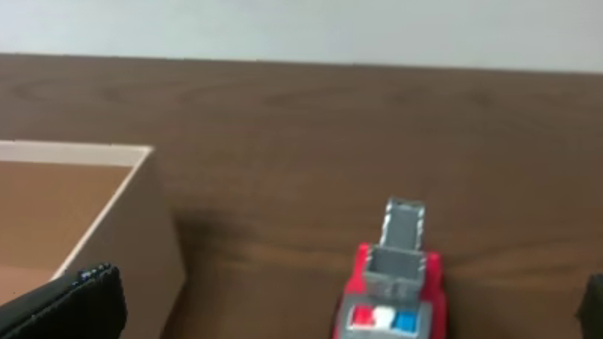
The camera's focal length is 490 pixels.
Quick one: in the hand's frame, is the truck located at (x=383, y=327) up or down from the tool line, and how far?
Down: 93 mm
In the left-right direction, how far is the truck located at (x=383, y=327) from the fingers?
Right: 15 mm
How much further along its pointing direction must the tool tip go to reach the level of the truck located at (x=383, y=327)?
83 mm
